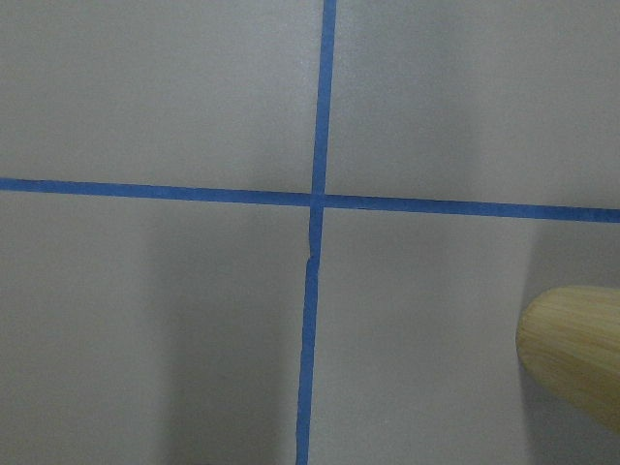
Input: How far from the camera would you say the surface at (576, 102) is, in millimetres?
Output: Approx. 334mm.
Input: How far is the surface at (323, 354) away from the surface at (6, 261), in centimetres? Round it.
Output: Approx. 26cm.
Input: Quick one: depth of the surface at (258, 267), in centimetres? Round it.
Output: Approx. 34cm.
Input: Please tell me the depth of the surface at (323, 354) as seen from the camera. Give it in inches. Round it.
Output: Approx. 13in.
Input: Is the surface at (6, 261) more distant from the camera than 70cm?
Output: No.
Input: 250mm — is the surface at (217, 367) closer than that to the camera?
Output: No.
